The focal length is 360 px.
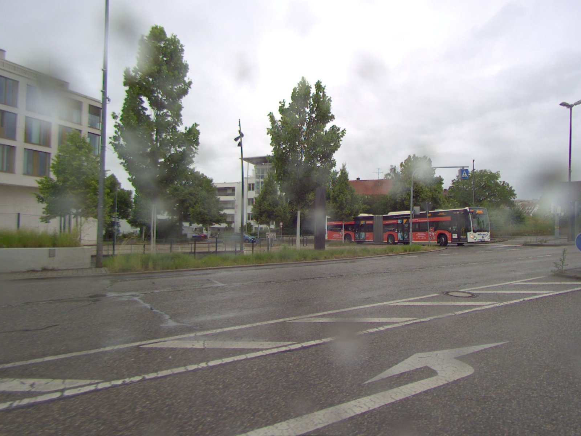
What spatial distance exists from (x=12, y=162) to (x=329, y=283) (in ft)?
139

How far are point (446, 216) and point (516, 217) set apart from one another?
28.4 metres

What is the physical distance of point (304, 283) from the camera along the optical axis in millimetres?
8400

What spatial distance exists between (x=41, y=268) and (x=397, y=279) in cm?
975

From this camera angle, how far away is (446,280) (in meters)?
8.81

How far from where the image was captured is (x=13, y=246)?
10062 millimetres

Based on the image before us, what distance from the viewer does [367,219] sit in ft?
120

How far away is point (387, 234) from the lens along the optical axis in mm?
34435

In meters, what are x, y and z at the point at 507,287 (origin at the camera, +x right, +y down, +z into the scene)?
(4.88, 1.49, 7.78)

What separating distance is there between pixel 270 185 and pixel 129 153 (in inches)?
1033

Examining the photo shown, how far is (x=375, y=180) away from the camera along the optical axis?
246ft

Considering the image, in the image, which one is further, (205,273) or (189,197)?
(189,197)

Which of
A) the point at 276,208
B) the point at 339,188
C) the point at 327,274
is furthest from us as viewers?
the point at 276,208

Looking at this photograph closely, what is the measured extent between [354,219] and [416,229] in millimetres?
8077

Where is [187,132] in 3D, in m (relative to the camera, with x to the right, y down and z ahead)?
(-3.72, -2.99, 13.24)

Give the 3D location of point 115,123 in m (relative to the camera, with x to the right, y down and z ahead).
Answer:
(-6.06, -3.15, 12.77)

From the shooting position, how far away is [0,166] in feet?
123

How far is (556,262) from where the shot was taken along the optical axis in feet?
33.0

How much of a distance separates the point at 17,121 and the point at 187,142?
36.3 m

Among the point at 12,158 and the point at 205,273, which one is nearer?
the point at 205,273

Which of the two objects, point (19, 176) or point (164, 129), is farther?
point (19, 176)

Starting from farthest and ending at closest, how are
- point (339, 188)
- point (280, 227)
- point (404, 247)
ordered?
point (280, 227)
point (339, 188)
point (404, 247)

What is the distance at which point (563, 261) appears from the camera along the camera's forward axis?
992 centimetres
